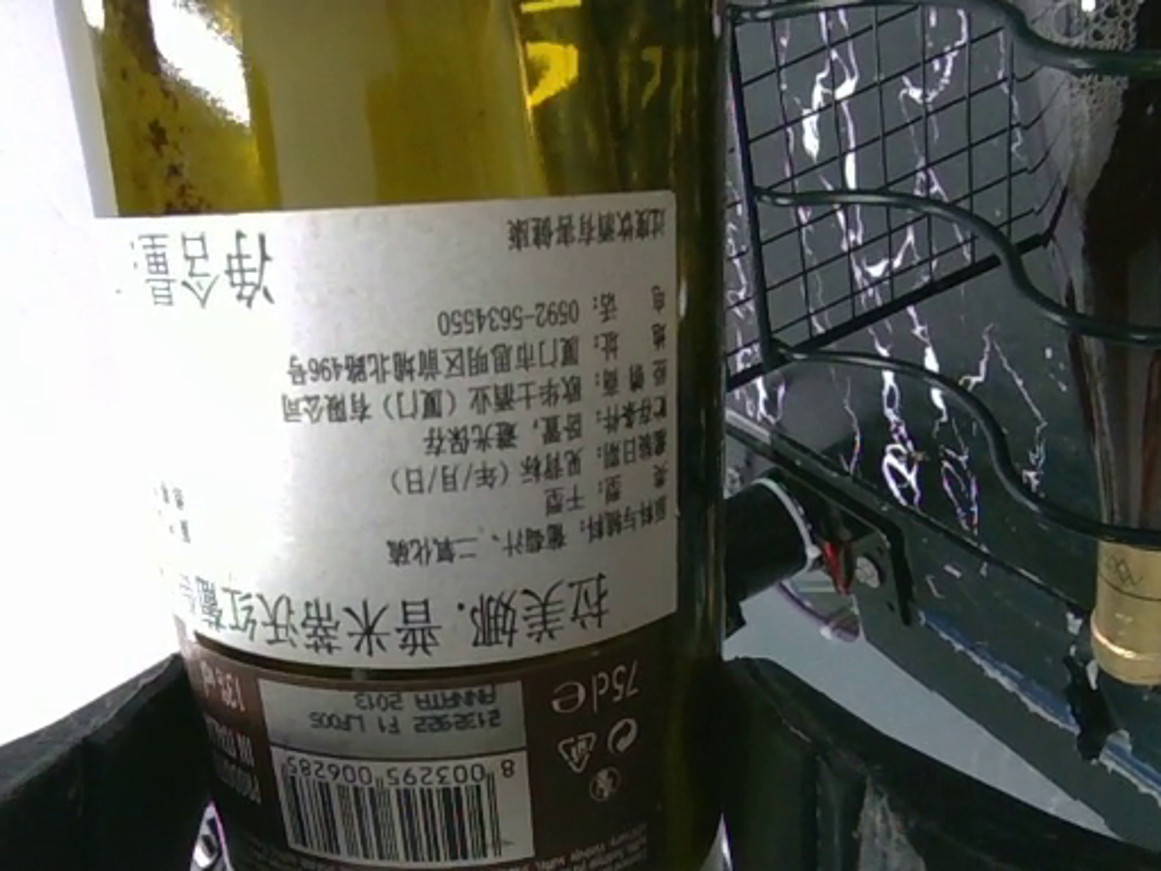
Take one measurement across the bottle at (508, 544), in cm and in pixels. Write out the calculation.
True size ≈ 6.2 cm
Edge pixels: (166, 544), (717, 544)
Size in the image = 717 − 166 = 551 px
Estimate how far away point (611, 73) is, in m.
0.09
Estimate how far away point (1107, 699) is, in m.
0.42
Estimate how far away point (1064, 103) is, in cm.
19.6
